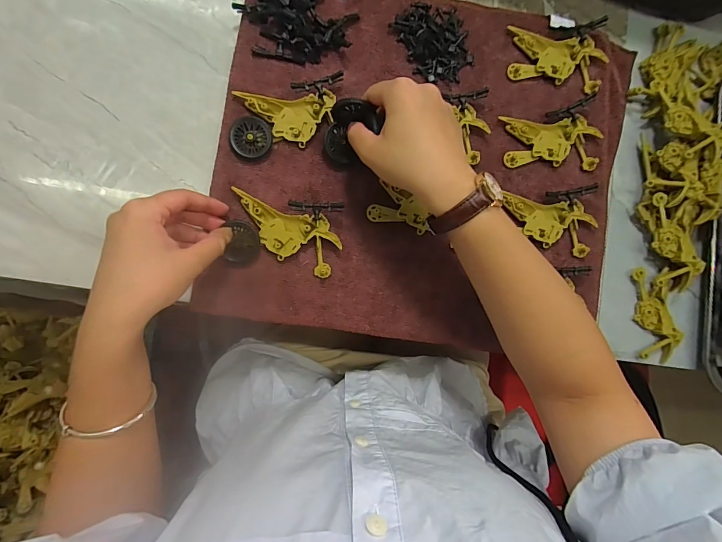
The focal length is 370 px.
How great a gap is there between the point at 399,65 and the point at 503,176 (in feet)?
0.490

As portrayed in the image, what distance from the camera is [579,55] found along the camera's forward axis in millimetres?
369

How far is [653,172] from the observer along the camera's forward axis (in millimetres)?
376

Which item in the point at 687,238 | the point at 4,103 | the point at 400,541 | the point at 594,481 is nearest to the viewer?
the point at 400,541

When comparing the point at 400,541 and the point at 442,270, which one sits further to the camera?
the point at 442,270

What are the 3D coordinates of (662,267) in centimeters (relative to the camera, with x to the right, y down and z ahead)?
(31.5, -0.3, 38.3)

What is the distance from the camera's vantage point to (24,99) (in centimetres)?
32.2

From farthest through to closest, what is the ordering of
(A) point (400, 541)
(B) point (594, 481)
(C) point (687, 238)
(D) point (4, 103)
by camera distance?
1. (C) point (687, 238)
2. (D) point (4, 103)
3. (B) point (594, 481)
4. (A) point (400, 541)

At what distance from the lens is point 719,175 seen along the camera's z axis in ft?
1.170

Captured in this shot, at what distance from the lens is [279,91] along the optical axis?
1.121 feet

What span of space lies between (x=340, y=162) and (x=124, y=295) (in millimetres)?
206

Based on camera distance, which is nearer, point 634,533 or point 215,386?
point 634,533

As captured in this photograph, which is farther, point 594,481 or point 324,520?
point 594,481

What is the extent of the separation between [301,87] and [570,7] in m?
0.299

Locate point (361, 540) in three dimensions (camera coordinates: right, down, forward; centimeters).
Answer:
(0.0, 13.7, 18.6)

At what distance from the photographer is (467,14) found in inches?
14.25

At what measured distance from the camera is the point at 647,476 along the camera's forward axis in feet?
0.656

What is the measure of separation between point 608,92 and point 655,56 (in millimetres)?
62

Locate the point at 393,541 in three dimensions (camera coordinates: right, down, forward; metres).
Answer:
(0.017, 0.138, 0.187)

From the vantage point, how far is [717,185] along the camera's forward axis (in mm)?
355

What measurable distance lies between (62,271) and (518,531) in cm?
39.2

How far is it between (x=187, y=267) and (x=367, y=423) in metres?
0.192

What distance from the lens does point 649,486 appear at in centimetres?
19.7
